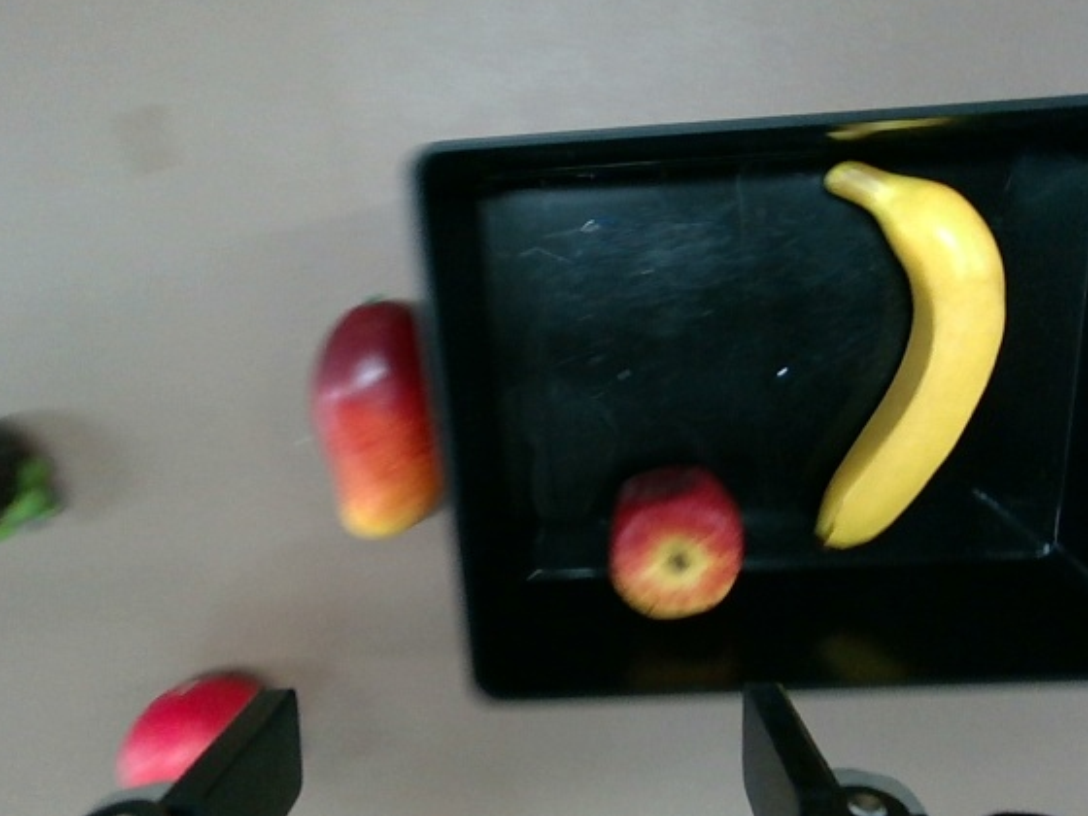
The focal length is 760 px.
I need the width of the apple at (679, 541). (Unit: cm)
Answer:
6.2 centimeters.
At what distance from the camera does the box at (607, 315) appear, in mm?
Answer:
386 millimeters.
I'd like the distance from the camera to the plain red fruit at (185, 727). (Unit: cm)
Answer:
41.0 centimeters.
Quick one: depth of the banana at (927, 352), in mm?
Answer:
356 millimeters.
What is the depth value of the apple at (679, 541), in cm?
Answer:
35.3 centimeters.
